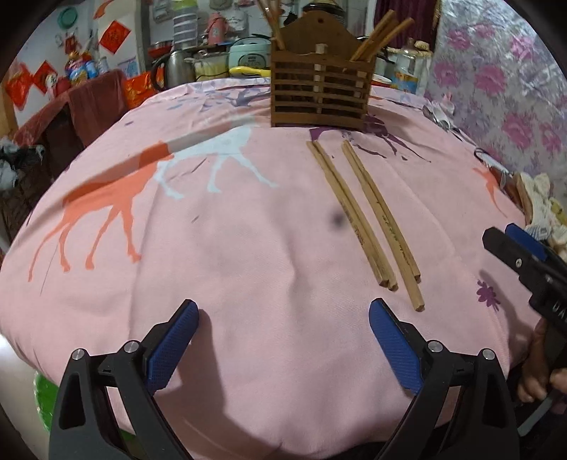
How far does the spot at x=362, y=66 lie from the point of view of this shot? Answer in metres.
Roughly 0.213 metres from the viewpoint.
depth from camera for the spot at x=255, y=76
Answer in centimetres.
Looks like 64.4 centimetres.
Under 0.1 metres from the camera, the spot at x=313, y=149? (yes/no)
No
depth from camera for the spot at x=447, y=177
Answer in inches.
The depth is 9.0 inches.
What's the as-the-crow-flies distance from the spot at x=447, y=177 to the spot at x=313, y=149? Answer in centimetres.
About 19.0 centimetres, straight-line.
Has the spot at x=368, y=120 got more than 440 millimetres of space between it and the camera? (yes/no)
No
